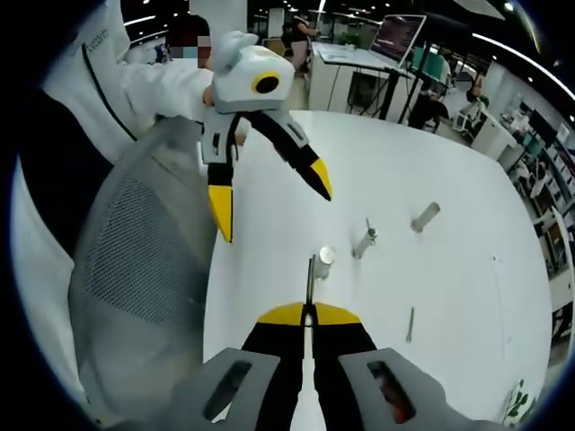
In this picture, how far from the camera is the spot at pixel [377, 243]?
28 cm or so.

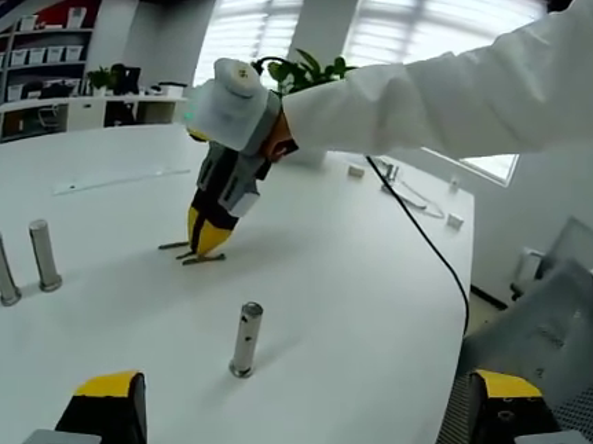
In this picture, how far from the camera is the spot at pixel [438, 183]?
152 cm or so.

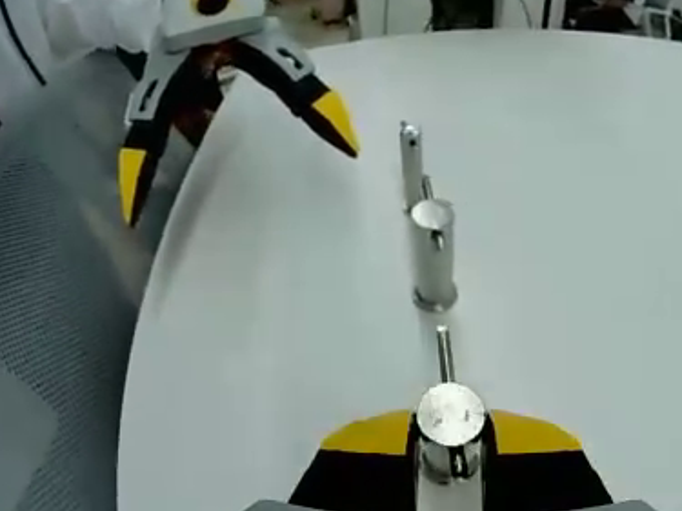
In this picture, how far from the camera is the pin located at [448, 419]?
10 cm or so.

